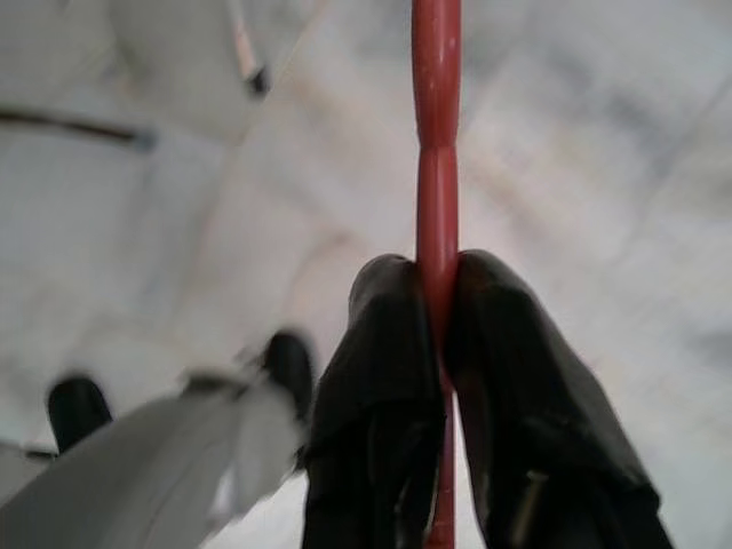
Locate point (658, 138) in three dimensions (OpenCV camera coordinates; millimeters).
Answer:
(390, -175, 628)

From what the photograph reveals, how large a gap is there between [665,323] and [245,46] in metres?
0.685

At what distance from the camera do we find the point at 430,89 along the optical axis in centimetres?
8.6

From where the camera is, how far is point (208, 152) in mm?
637

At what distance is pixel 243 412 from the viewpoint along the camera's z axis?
29.1cm

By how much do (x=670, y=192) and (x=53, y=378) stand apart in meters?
0.893

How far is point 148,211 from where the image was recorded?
0.644 metres

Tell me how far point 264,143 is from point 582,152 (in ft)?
1.414

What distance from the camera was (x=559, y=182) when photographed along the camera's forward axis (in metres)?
0.628

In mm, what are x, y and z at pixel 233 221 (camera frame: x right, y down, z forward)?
(-187, -64, 635)

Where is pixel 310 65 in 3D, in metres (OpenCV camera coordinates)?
(-0.081, -0.275, 0.628)

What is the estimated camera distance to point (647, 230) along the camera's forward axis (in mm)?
628

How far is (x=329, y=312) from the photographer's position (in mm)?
632

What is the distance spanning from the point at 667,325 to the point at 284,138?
579 mm

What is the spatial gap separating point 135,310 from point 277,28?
43.5cm

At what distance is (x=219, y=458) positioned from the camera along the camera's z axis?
0.249m

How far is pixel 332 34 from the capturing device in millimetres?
627

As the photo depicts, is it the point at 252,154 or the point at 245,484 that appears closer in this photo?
the point at 245,484

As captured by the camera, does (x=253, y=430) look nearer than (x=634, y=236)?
Yes

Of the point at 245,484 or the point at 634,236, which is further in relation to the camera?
the point at 634,236

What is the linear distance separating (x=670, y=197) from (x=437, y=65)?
673 millimetres
